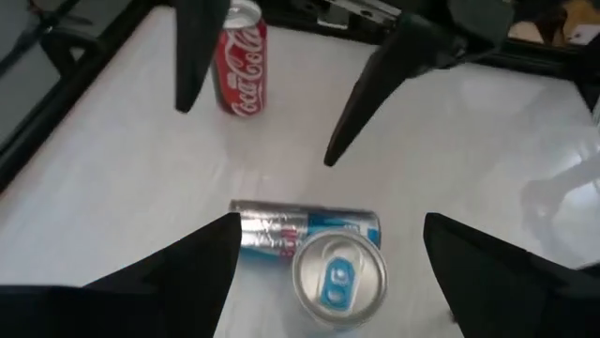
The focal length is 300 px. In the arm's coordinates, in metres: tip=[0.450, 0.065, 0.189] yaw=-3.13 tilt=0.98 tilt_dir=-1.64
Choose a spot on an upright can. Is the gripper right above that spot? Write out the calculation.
Upright can: pixel (338, 275)
Going straight down, the gripper lands at: (310, 273)
Error right in the picture ≈ 0.015 m
Error up in the picture ≈ 0.000 m
Picture right, in the arm's axes = (cos(yaw), sin(yaw)) = (cos(-3.13), sin(-3.13)) = (-1.000, -0.012)
Picture up, in the arm's axes = (-sin(yaw), cos(yaw)) = (0.012, -1.000)
Move = error right * picture right + error up * picture up = 0.015 * (-1.000, -0.012) + 0.000 * (0.012, -1.000) = (-0.015, 0.000) m
Goal = tip + move = (0.450, 0.065) + (-0.015, 0.000) = (0.435, 0.065) m
Length of the move = sqrt((-0.015)^2 + 0.000^2) = 0.015 m
Lined up (within 0.02 m)? 0.015 < 0.02, so yes
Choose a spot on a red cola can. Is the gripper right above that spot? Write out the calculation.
Red cola can: pixel (243, 69)
Going straight down, the gripper lands at: (310, 273)
Error right in the picture ≈ -0.062 m
Error up in the picture ≈ 0.229 m
Picture right, in the arm's axes = (cos(yaw), sin(yaw)) = (cos(-3.13), sin(-3.13)) = (-1.000, -0.012)
Picture up, in the arm's axes = (-sin(yaw), cos(yaw)) = (0.012, -1.000)
Move = error right * picture right + error up * picture up = -0.062 * (-1.000, -0.012) + 0.229 * (0.012, -1.000) = (0.065, -0.228) m
Goal = tip + move = (0.450, 0.065) + (0.065, -0.228) = (0.515, -0.163) m
Length of the move = sqrt(0.065^2 + (-0.228)^2) = 0.237 m
Lined up (within 0.02 m)? 0.237 >= 0.02, so no
